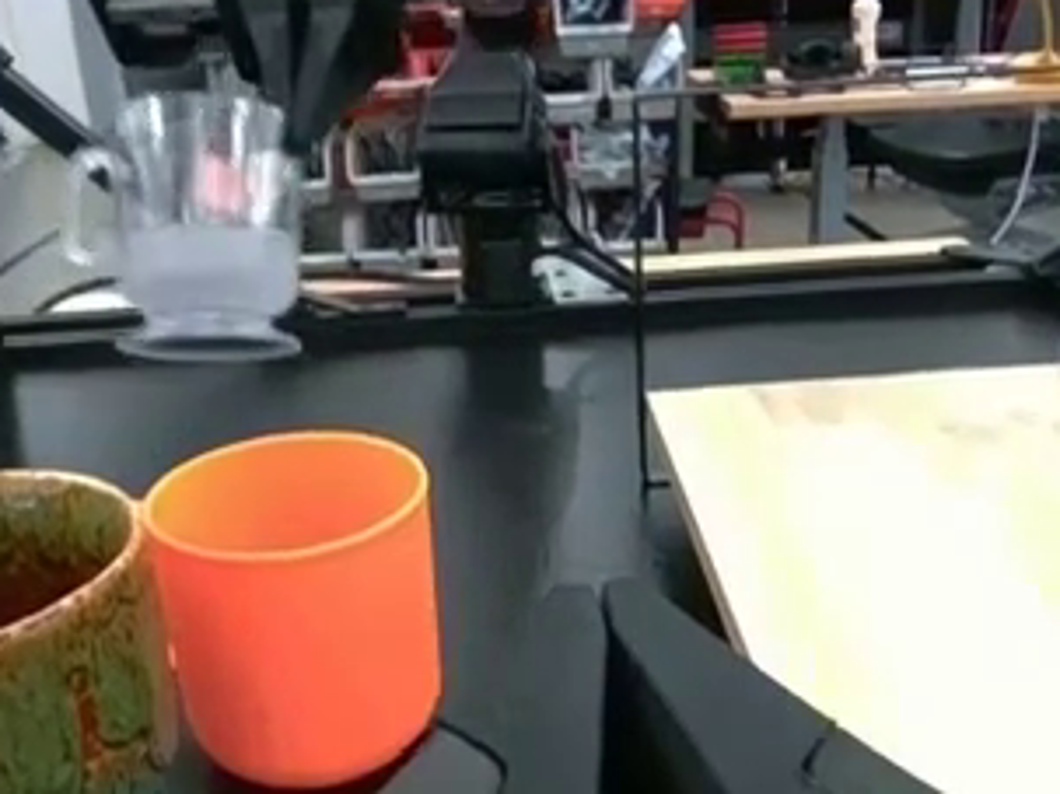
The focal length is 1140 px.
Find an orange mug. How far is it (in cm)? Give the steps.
Pixel: (288, 519)
Edges: (282, 434), (306, 786)
Apparent size = √((306 - 282)² + (786 - 434)²) = 353 px
Actual size ≈ 11.3 cm
Distance = focal length × actual size / apparent size = 1140 × 11.3 / 353 = 36.5 cm
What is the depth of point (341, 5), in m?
0.426
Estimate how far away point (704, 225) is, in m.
3.555
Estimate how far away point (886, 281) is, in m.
0.769
